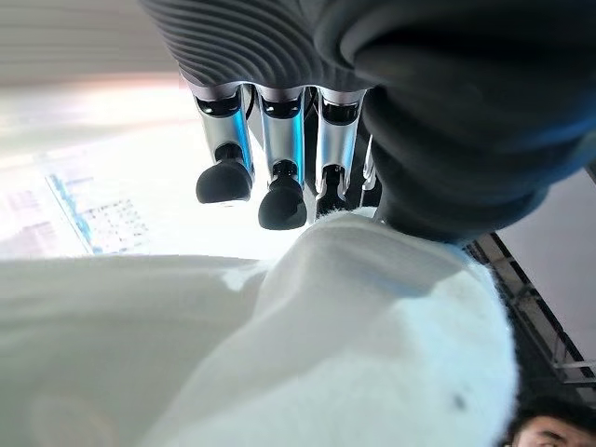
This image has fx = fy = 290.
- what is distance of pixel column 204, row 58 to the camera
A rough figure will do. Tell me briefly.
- Pixel column 204, row 58 appears at a camera distance of 8 centimeters.
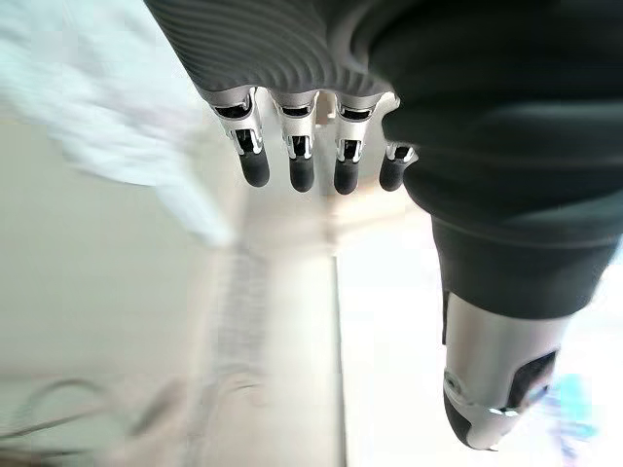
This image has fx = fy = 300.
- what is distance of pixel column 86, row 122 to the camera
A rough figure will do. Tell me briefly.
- Pixel column 86, row 122 appears at a camera distance of 32 centimeters.
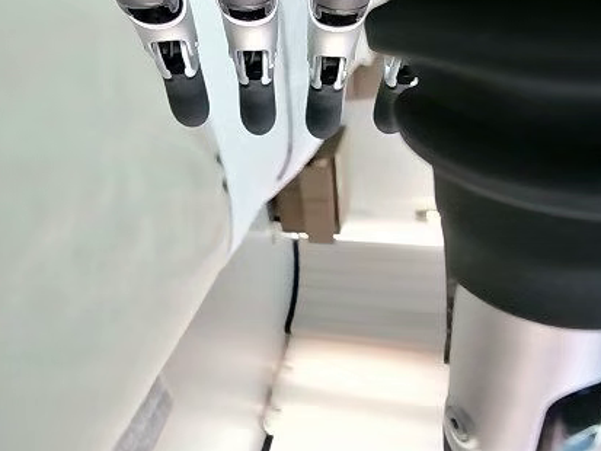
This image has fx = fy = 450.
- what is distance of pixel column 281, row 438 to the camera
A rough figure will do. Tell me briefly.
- Pixel column 281, row 438 appears at a camera distance of 235 centimeters.
